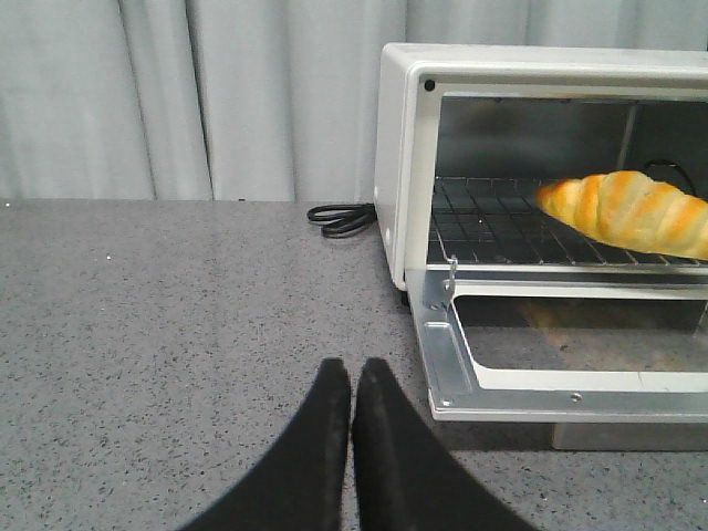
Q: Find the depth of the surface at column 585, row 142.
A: That's 59.5 centimeters.
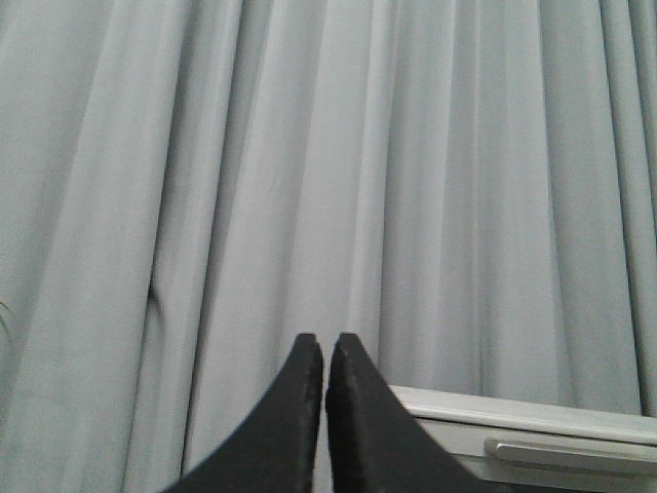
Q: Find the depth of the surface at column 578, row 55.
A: That's 86.7 centimeters.
